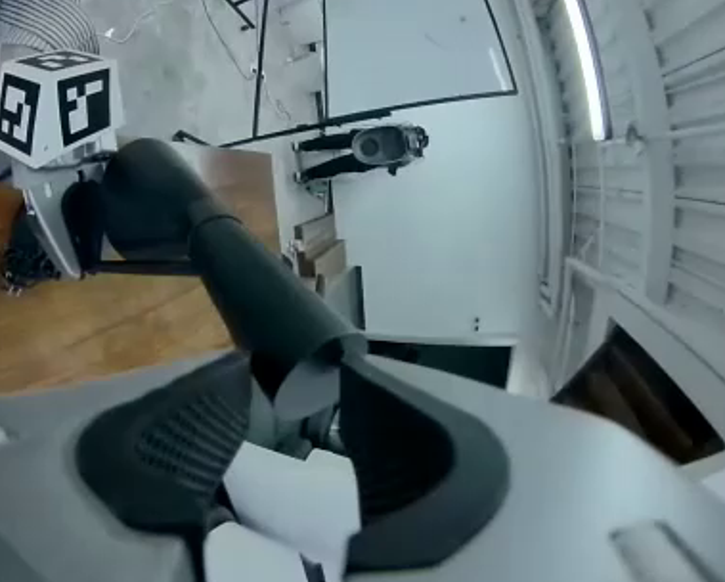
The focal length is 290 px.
Distance from camera: which is greater, the spot at pixel <521, 353> or the spot at pixel <318, 468>?
Answer:
spot at pixel <521, 353>
Give me the depth of the spot at pixel <364, 110>. Measure in meters. Digits only.
Answer:
1.25
Distance of the spot at pixel <230, 2> from the lens (meters)? Digits only.
Answer:
1.45
Distance of the spot at pixel <396, 75> from the lens (meters)? Digits only.
Answer:
1.19
I want the one farther from the camera, the spot at pixel <161, 127> or the spot at pixel <417, 167>.
Answer:
spot at pixel <417, 167>
